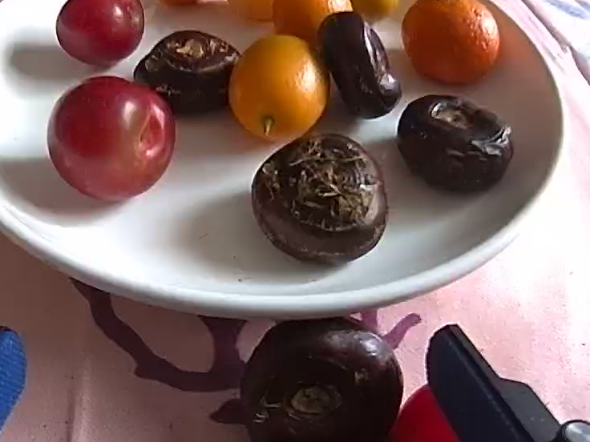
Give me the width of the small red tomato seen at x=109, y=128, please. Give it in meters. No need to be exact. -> 0.04 meters.
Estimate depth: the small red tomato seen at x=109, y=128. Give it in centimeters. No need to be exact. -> 14 centimeters.
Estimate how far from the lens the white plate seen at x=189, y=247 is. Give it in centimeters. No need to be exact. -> 15 centimeters.
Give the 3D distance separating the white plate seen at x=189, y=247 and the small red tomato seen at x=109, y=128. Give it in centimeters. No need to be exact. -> 4 centimeters.
